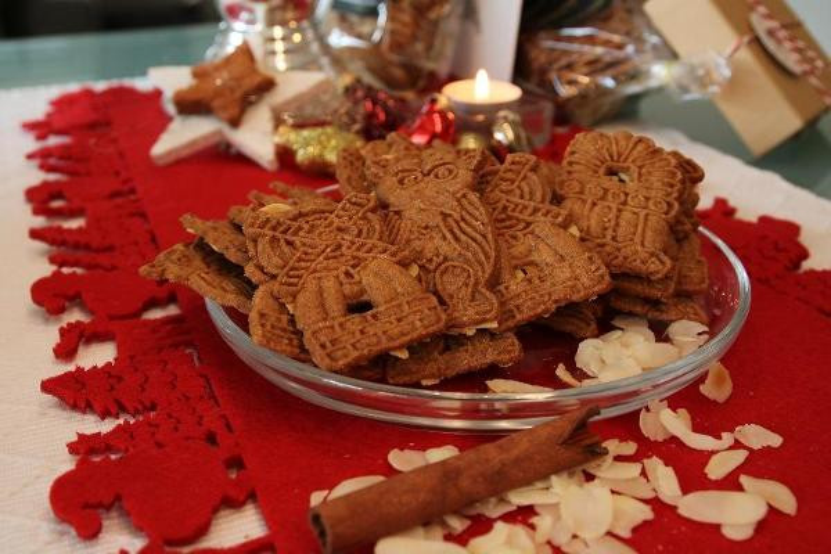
(1) open gripper how much for the almond flake near (723, 507)? (in cm) Number only.
Solution: 1.0
(2) What is the depth value of the tealight candle near (481, 94)? (in cm) Number only.
Solution: 65.4
(3) depth of the glass serving dish near (533, 369)
(in cm) Number only.
Solution: 47.1
(4) Is the tealight candle near (481, 94) the larger one, or is the windmill cookie near (443, 230)?
Solution: windmill cookie
(5) Next: overall length of the almond flake near (723, 507). (in cm) Number only.
Solution: 2.8
(6) Report the longest visible dimension of the stack of cookie near (449, 254). (in cm) Number only.
Solution: 19.7
